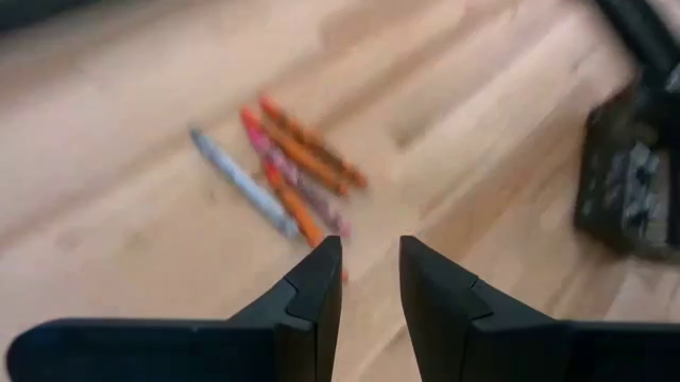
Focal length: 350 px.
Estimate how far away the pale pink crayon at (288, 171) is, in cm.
23.0
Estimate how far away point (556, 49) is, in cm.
35.6
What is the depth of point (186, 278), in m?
0.196
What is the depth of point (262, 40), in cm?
24.3
